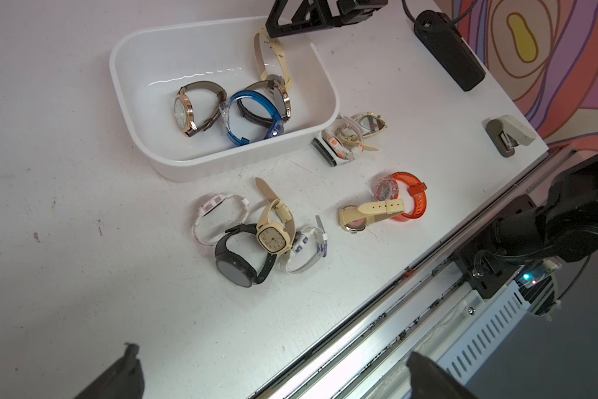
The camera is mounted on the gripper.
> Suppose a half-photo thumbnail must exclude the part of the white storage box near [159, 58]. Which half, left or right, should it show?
right
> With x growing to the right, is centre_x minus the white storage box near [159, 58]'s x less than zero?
no
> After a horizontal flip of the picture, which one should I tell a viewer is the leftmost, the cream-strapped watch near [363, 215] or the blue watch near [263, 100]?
the cream-strapped watch
